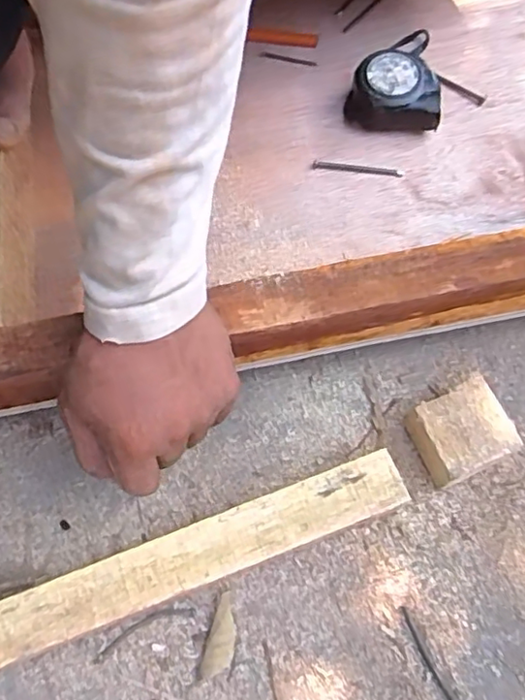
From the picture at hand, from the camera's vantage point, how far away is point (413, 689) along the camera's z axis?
39.3cm

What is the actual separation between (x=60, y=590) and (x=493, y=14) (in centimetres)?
58.9

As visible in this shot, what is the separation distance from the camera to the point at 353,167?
1.626ft

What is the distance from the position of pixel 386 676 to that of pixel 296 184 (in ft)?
1.20

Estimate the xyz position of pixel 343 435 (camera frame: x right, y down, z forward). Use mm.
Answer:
(62, 66, 464)

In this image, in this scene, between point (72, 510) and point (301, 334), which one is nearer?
point (301, 334)

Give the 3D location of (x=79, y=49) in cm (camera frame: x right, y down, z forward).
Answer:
(-7.1, -11.7, 23.9)

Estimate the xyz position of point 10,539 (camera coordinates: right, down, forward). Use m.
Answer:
(-0.186, 0.140, 0.450)

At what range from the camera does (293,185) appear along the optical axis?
497mm

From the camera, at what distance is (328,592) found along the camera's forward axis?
1.376 feet

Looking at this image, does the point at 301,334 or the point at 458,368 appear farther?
the point at 458,368

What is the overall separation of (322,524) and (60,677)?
21.2 cm

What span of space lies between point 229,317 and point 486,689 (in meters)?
0.29

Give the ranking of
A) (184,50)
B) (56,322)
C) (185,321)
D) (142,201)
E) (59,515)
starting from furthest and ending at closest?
(59,515) > (56,322) > (185,321) > (142,201) > (184,50)

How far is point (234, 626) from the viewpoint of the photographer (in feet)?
1.36

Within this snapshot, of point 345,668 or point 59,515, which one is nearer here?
point 345,668

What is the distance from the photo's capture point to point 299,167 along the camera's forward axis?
506 mm

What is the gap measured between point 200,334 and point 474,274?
179 mm

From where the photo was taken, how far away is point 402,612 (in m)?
0.41

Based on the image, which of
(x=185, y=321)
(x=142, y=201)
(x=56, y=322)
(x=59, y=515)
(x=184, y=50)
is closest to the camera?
(x=184, y=50)

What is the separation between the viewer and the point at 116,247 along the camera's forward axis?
301 mm

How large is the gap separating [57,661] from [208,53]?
0.40m

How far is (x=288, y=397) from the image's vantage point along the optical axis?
1.566ft
